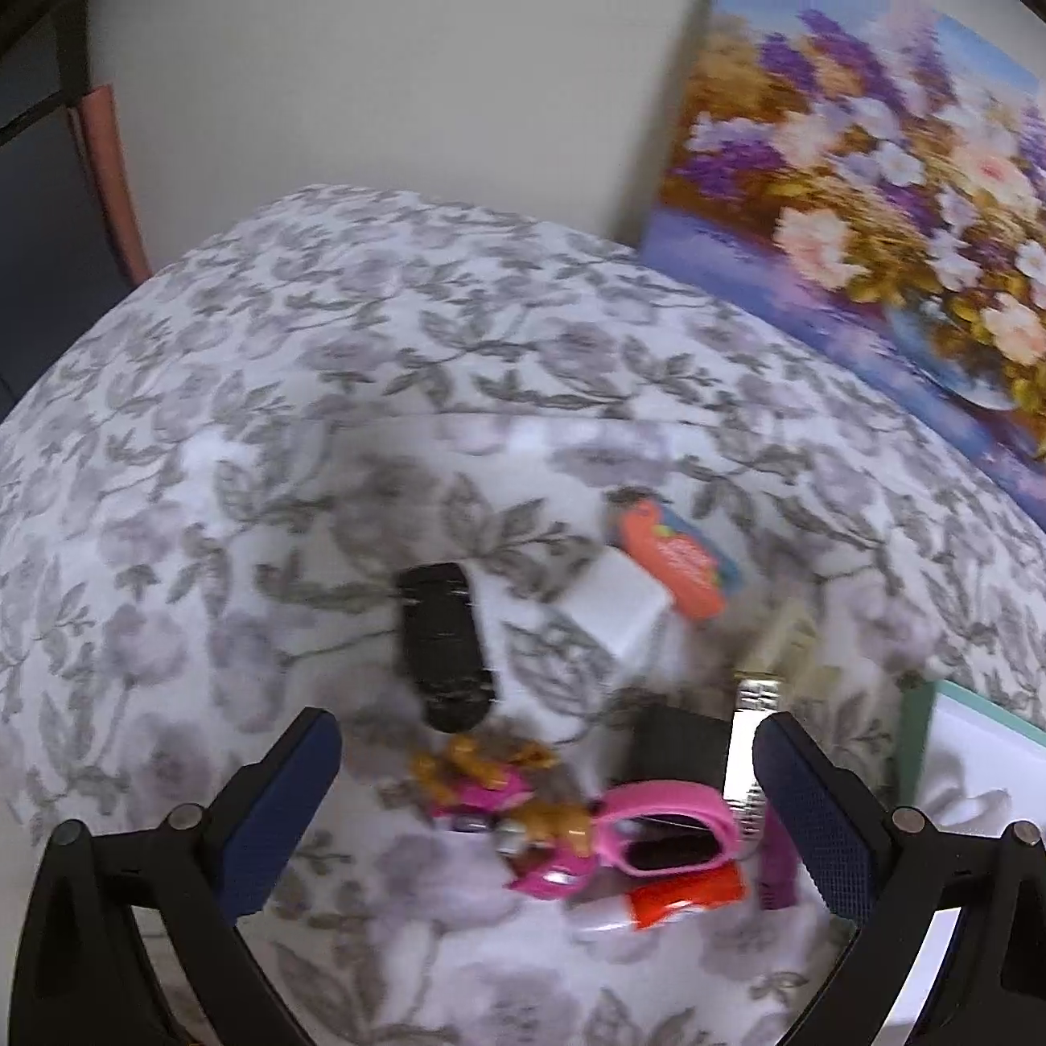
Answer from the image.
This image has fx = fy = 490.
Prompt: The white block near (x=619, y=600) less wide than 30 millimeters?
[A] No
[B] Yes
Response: [A] No

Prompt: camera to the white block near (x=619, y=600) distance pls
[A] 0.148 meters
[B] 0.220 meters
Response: [B] 0.220 meters

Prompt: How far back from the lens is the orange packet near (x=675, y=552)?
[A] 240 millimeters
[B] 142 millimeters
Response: [A] 240 millimeters

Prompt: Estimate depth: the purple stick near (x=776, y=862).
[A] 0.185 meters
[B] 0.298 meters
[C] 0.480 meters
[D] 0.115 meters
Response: [A] 0.185 meters

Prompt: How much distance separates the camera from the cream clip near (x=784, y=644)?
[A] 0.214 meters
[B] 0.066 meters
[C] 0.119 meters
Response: [A] 0.214 meters

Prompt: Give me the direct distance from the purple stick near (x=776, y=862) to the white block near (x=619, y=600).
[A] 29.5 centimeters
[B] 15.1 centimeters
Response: [B] 15.1 centimeters

